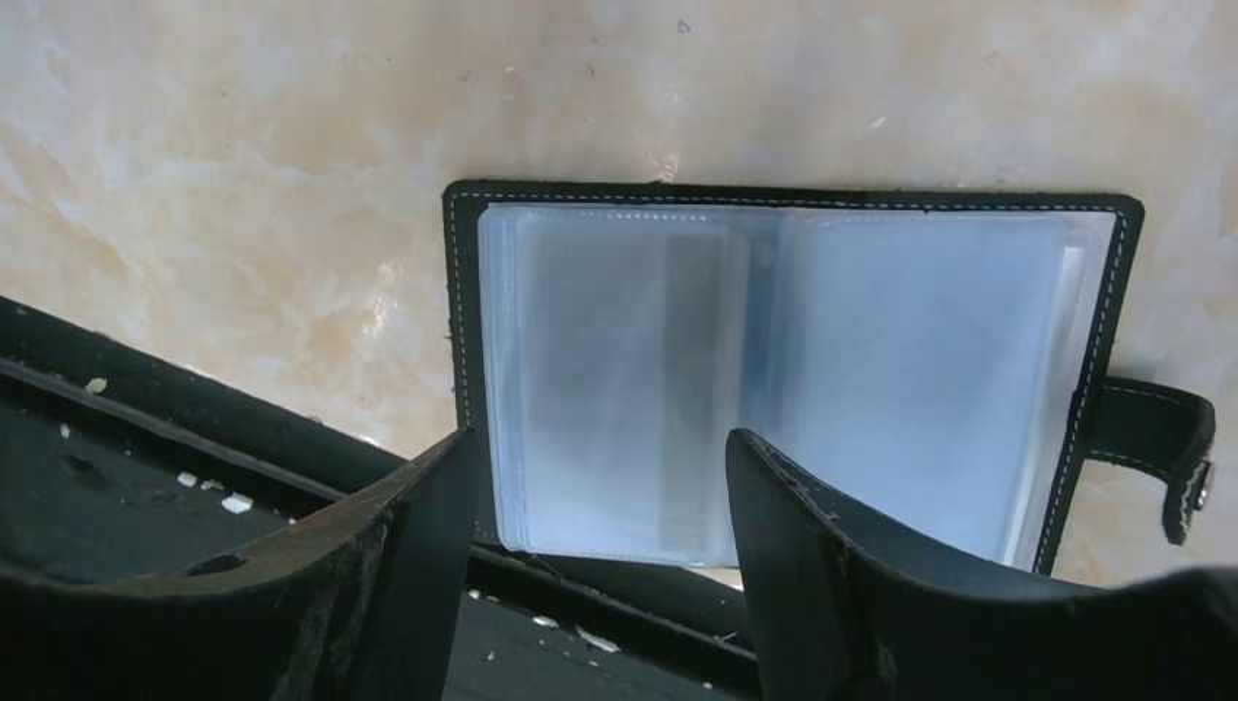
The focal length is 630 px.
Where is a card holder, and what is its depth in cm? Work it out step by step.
Pixel: (870, 324)
Edge pixels: (457, 369), (1102, 386)
Size in pixels = √((1102 − 457)² + (386 − 369)²) = 645 px
True size ≈ 15.8 cm
Depth = focal length × true size ÷ size in pixels = 630 × 15.8 ÷ 645 = 15.4 cm
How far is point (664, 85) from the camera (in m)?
0.145
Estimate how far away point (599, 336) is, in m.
0.162
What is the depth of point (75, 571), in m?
0.223
